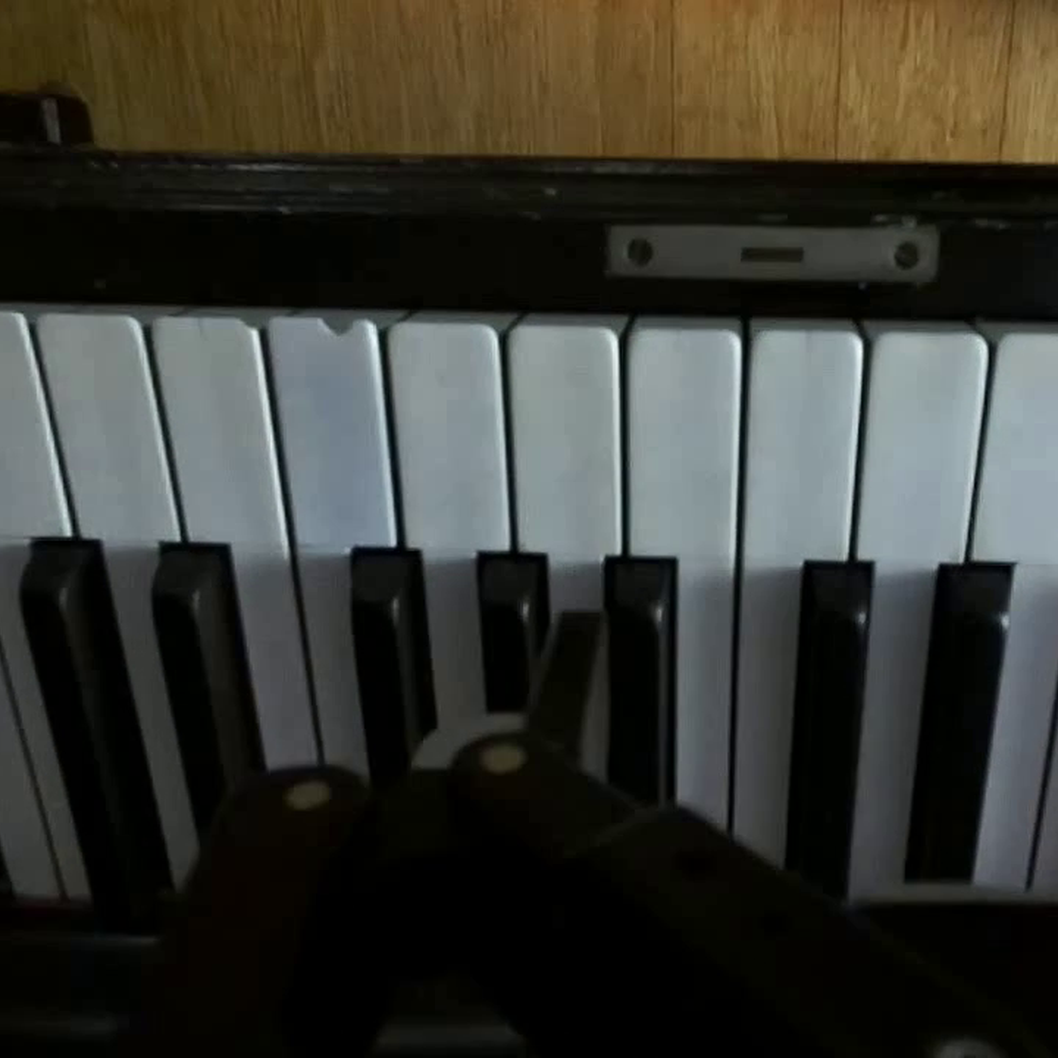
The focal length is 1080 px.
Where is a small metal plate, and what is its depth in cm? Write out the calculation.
Location: (664, 252)
Opposite edges: (607, 252), (936, 255)
Apparent span = sqrt((936 - 607)^2 + (255 - 252)^2) = 329 px
Real span ≈ 6.8 cm
Depth = focal length * real span / apparent span = 1080 * 6.8 / 329 = 22.3 cm
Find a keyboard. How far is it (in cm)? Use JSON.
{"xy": [175, 545], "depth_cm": 22.9}
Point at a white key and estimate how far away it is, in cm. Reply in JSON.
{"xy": [803, 354], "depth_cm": 20.9}
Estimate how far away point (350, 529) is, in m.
0.226
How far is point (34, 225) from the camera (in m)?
0.222
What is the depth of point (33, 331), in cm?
21.3
